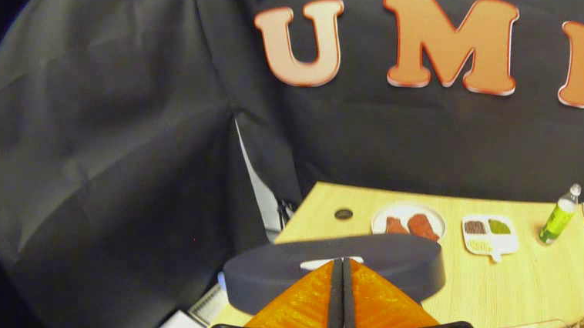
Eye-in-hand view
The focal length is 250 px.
further back: pixel x=388, y=158 or pixel x=456, y=211 ... pixel x=388, y=158
distance from camera to pixel x=308, y=58 ... 70.8 centimeters
pixel x=186, y=263 z-depth ... 80.6 centimeters
range to pixel x=347, y=34 ... 59.3 centimeters
pixel x=147, y=172 camera range ... 67.1 centimeters
pixel x=431, y=127 depth (from camera) ... 60.5 centimeters
